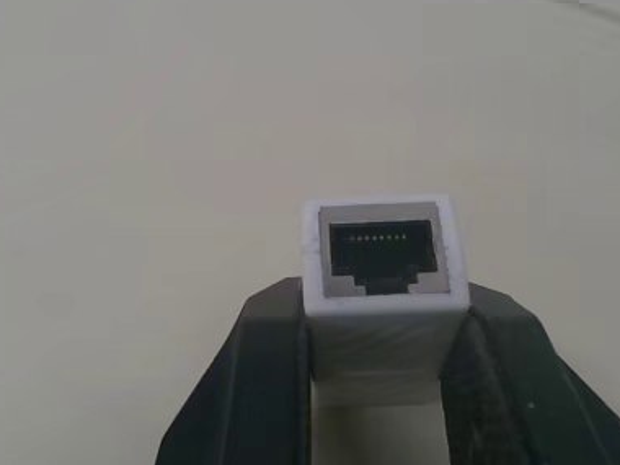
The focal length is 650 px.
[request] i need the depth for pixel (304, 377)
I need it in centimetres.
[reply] 6.9 cm
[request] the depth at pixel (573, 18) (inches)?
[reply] 6.4 in
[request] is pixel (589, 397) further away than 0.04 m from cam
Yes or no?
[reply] Yes
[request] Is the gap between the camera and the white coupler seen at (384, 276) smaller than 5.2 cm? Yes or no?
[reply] No
